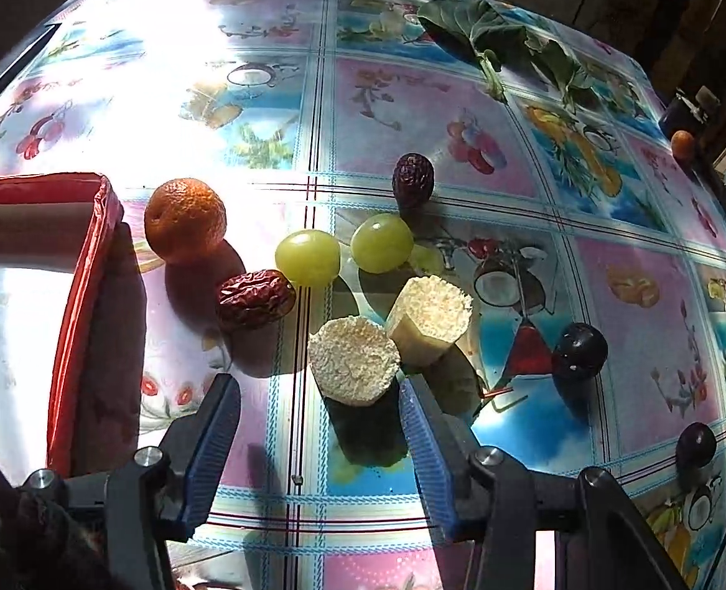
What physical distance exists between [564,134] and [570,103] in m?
0.07

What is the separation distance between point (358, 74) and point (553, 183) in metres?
0.15

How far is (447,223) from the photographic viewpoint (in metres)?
0.19

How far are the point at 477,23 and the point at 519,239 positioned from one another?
278mm

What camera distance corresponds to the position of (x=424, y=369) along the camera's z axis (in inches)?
6.01

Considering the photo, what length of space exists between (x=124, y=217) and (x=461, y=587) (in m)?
0.22

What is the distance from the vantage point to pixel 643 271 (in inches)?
8.20

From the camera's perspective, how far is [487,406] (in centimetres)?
15.1

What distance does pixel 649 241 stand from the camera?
0.23m

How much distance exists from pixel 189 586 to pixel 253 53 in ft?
1.06

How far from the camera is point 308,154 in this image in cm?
19.5

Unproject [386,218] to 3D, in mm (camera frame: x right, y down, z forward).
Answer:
(10, -32, 157)

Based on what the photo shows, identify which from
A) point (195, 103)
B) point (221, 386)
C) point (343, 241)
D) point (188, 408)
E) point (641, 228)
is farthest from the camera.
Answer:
point (641, 228)

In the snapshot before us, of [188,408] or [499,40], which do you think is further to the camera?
[499,40]

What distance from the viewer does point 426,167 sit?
0.18m

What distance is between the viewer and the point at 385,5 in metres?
0.31

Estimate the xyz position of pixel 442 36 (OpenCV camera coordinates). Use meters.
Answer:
(0.083, -0.244, 0.302)

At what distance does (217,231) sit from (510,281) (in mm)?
137

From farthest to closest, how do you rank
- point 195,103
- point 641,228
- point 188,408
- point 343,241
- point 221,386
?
1. point 641,228
2. point 195,103
3. point 343,241
4. point 188,408
5. point 221,386

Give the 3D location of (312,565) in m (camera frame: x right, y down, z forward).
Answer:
(-0.015, 0.096, 0.111)

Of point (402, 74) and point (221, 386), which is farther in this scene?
point (402, 74)

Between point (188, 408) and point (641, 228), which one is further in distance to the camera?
point (641, 228)

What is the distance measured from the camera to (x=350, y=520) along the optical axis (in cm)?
12.2
